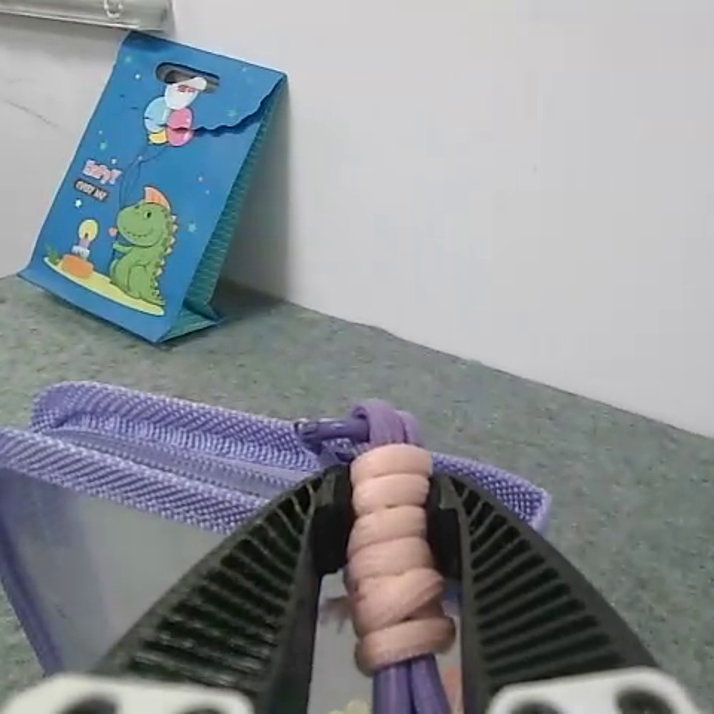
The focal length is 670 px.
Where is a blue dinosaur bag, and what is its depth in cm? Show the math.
Pixel: (134, 237)
Endpoints: (108, 321), (225, 57)
Size in the image = sqrt((225 - 108)**2 + (321 - 57)**2) = 289 px
Actual size ~ 26.3 cm
Distance = focal length * actual size / size in the image = 670 * 26.3 / 289 = 61.0 cm
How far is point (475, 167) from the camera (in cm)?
55.2
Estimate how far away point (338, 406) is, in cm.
53.9
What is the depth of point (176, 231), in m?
0.60
